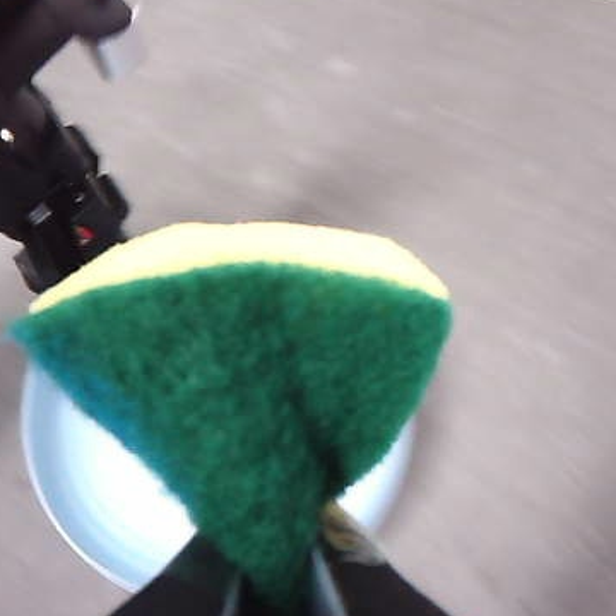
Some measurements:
Between the sponge and the plate, the nearer to the camera turns out to be the sponge.
A grasp on the sponge requires a jaw opening of about 0.045 m.
